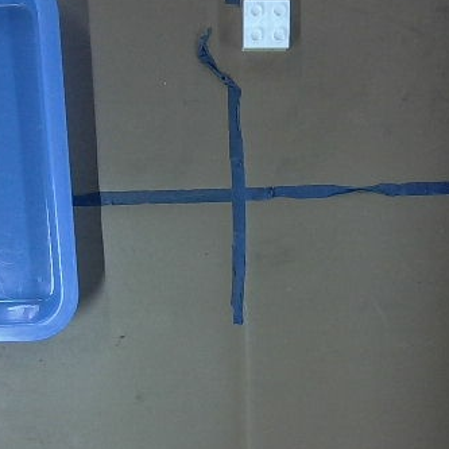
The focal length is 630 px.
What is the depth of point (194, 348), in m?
0.499
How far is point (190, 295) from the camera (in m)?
0.489
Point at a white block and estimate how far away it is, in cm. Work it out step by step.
Position in the image: (266, 16)
Edges: (243, 24), (290, 24)
Size in pixels = 290 − 243 = 47 px
Physical size ≈ 3.2 cm
Distance from the camera = focal length × physical size / size in pixels = 630 × 3.2 / 47 = 42.9 cm
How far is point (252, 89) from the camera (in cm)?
45.7
